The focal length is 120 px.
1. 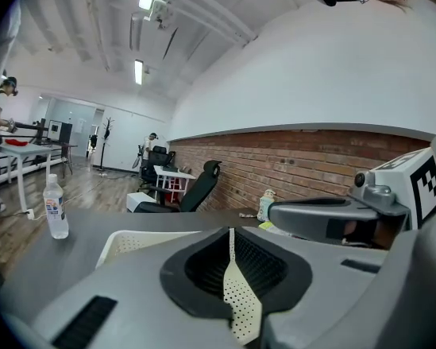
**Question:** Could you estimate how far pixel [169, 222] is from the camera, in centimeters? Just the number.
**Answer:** 55.8

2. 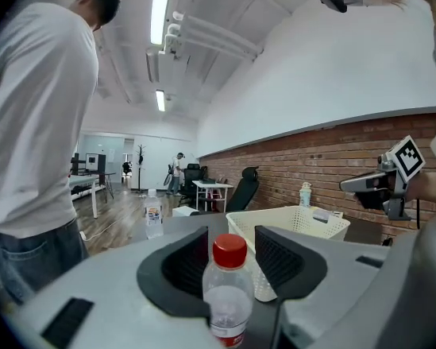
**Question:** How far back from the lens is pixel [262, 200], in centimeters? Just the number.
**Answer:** 143.0

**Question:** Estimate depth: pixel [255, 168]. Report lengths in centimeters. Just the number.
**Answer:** 130.6

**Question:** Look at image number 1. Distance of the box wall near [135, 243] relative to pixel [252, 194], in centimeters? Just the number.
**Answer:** 91.7

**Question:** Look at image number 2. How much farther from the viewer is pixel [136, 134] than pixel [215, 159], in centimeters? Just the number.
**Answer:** 97.1

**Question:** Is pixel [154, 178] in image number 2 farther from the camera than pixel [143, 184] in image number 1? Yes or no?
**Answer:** Yes

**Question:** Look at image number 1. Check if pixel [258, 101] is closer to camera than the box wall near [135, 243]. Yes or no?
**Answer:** No

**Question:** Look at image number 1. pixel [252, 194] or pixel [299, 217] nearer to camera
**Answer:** pixel [299, 217]

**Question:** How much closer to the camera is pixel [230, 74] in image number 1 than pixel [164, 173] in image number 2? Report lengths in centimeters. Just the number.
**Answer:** 323.1

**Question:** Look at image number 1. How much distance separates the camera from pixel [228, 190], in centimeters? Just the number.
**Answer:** 127.6

